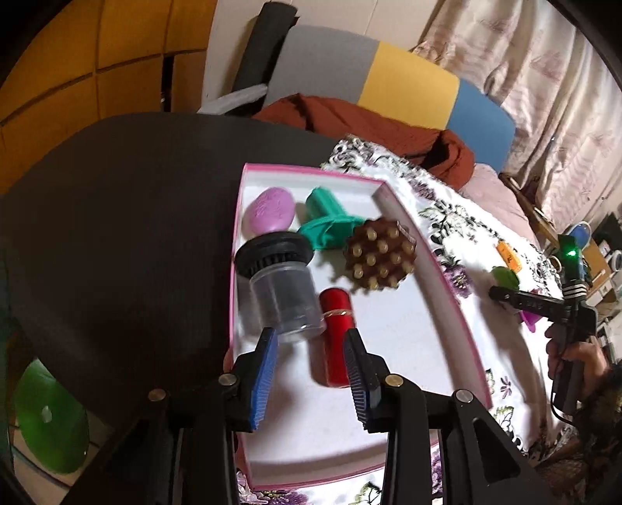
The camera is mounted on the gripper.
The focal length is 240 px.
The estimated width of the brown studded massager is six centimetres.
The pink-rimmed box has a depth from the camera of twenty centimetres.
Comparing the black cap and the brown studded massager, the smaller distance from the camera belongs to the black cap.
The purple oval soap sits twenty-one centimetres from the camera.
